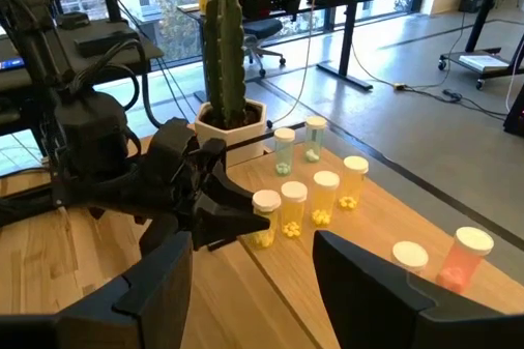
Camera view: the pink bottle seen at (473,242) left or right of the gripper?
right
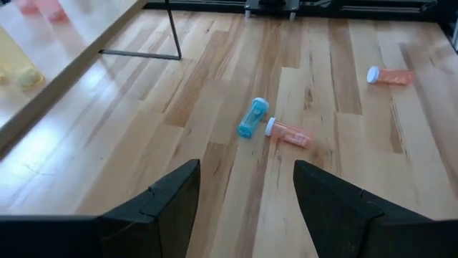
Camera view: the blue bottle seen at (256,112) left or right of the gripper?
right
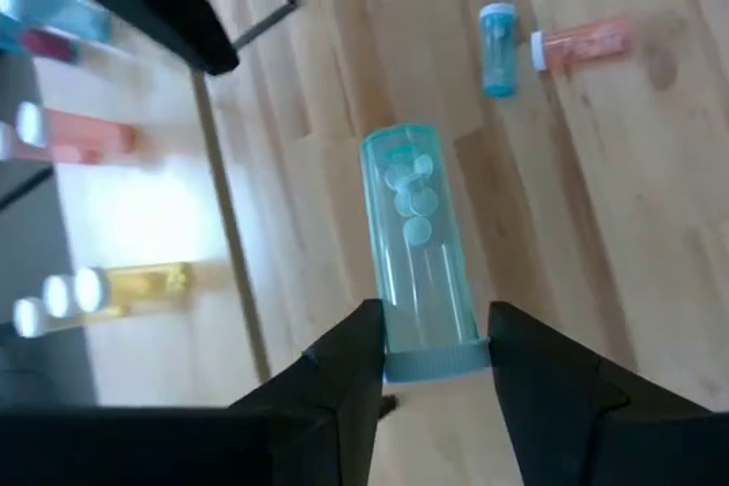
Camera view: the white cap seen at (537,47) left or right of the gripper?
right
